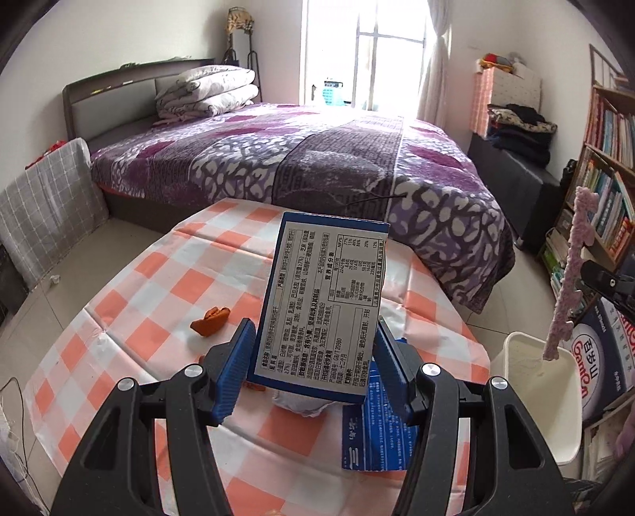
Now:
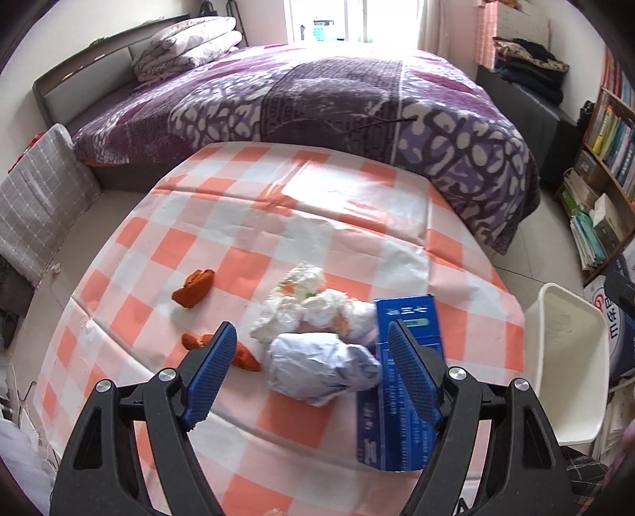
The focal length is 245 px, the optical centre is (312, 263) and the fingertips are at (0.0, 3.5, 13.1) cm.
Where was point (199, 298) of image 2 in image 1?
[215, 330]
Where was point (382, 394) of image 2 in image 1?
[365, 409]
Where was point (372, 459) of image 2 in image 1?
[355, 463]
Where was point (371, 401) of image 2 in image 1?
[355, 416]
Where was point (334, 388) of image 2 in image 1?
[327, 401]
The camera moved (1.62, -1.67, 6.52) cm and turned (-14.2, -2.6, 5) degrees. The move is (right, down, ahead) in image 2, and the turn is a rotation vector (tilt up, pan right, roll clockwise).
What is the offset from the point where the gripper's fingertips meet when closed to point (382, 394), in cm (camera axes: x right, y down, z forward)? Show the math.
In image 1: (365, 409)
Lens distortion: too large to triangulate
Depth ≈ 15.6 cm
Right of the camera ≈ 5.1 cm
Down from the camera ≈ 9.7 cm
From the fingertips = (right, down, depth) − fingertips = (5.1, 9.7, 15.6) − (0.0, 3.5, 13.1) = (5.1, 6.2, 2.5) cm
If I closed now, would that point be between the fingertips? no
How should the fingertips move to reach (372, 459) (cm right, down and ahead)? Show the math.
In image 1: (355, 463)
Lens distortion: large, but it has little effect on this depth
Without the rotation = (355, 463) rotated by (14.2, 2.6, -5) degrees = (372, 375)
Shift in y = 375 − 459 = -84 px
Pixels from centre = 375 − 263 = 112 px
Depth = (focal length × move down − pixels from centre × move ahead) ÷ shift = (245 × (-1.67) − 112 × 6.52) ÷ (-84) = (-409.15 − 730.24) ÷ (-84) = -1139.39 ÷ (-84) = 13.6 cm
Right of the camera ≈ 4.5 cm
Down from the camera ≈ 14.8 cm
From the fingertips = (right, down, depth) − fingertips = (4.5, 14.8, 13.6) − (0.0, 3.5, 13.1) = (4.5, 11.3, 0.5) cm
If I closed now, would that point be between the fingertips? no
